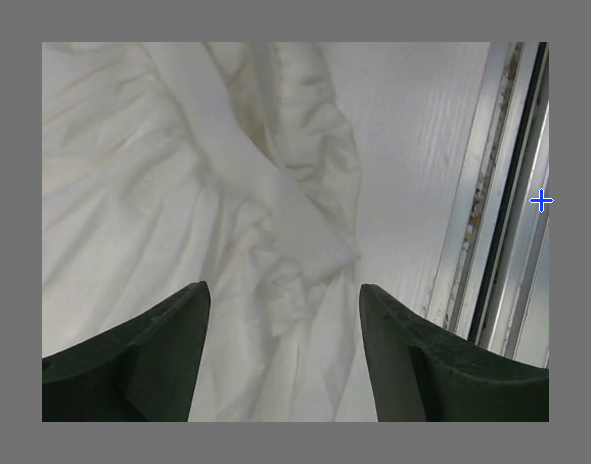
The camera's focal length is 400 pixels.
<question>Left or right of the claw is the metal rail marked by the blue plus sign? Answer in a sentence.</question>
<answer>To bring the tool in line with the metal rail marked by the blue plus sign, nudge it right.</answer>
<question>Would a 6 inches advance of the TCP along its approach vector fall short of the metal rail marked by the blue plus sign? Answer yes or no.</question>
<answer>no</answer>
